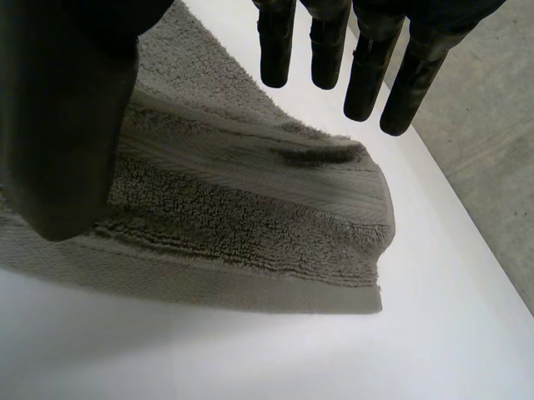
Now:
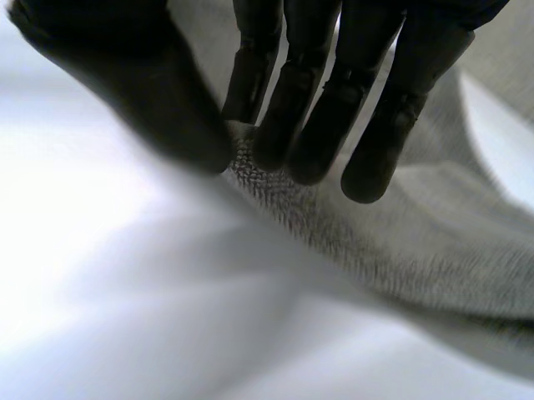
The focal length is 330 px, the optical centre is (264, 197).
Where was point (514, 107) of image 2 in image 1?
[437, 157]
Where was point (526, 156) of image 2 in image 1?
[431, 203]
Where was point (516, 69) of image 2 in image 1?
[448, 121]
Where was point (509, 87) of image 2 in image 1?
[438, 137]
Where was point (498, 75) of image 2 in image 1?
[432, 122]
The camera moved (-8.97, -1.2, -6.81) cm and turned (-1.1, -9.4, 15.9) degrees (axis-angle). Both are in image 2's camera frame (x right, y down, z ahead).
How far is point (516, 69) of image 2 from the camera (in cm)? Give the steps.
Same point in image 1: (448, 121)
Lens distortion: small
Corrected for the turn = (448, 121) rotated by (1.1, 9.4, -15.9) degrees = (494, 44)
Shift in y = 44 - 69 = -25 px
Pixels from centre = 44 - 197 = -153 px
Depth = (focal length * move down - pixels from centre * move ahead) / shift = (330 * (-1.2) - (-153) * (-6.81)) / (-25) = (-396 - 1041.93) / (-25) = -1437.93 / (-25) = 57.5 cm
